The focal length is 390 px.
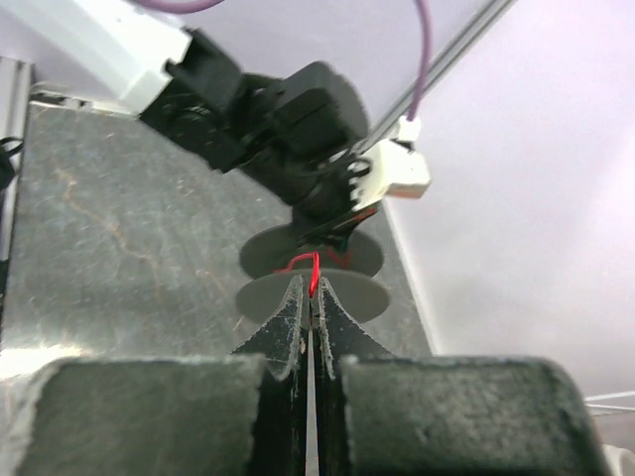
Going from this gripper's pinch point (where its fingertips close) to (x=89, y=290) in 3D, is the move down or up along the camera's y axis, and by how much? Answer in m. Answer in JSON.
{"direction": "down", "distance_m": 0.053}

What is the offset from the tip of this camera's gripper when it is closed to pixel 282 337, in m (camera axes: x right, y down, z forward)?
(-0.005, 0.004, -0.061)

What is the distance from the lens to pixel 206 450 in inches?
1.16

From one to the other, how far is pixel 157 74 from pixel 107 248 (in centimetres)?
39.2

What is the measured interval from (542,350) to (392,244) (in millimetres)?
363

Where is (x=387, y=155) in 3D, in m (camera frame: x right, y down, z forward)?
(0.065, -0.076, 0.354)

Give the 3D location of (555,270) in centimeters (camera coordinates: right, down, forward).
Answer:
(39.6, 5.2, 63.6)

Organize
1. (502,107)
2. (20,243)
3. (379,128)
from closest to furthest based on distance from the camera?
(20,243), (502,107), (379,128)

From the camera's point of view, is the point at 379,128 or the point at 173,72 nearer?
the point at 173,72

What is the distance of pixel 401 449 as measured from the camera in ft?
0.097

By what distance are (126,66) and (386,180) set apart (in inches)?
8.63

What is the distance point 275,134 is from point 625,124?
559 mm

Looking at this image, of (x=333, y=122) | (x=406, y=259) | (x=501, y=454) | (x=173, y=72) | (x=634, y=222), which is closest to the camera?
(x=501, y=454)

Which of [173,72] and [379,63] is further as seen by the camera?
[379,63]

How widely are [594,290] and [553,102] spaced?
1.038 ft

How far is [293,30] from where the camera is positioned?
0.693 m

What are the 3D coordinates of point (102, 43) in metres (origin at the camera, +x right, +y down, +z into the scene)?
(-0.137, -0.126, 0.247)

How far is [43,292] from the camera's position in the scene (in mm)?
503

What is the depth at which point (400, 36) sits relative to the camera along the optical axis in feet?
2.469

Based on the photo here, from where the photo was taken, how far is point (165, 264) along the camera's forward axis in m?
0.602

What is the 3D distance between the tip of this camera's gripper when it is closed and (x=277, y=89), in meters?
0.208

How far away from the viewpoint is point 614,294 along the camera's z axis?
565 mm

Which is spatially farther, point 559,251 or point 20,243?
point 559,251

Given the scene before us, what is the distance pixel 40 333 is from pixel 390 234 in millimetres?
679

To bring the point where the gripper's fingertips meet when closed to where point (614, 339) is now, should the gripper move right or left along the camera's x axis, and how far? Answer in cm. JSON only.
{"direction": "right", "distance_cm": 44.0}

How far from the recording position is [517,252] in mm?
690

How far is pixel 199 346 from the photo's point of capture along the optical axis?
57.0cm
